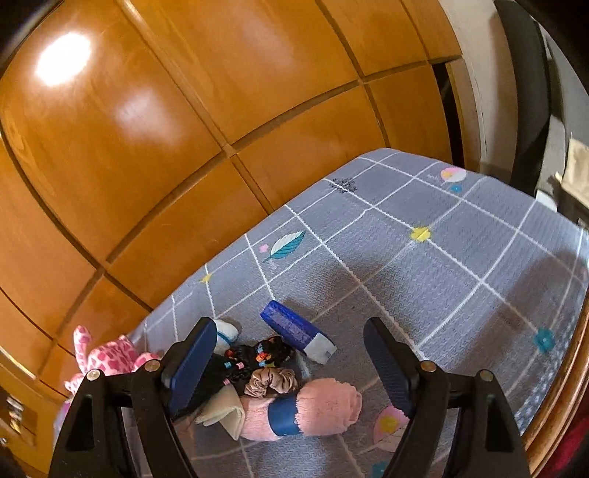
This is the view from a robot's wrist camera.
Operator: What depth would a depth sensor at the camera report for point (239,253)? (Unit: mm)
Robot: 414
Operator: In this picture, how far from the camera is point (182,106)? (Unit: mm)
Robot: 310
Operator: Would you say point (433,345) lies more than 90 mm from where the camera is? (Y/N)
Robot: Y.
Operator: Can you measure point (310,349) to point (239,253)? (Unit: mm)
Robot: 270
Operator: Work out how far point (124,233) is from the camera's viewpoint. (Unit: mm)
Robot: 375
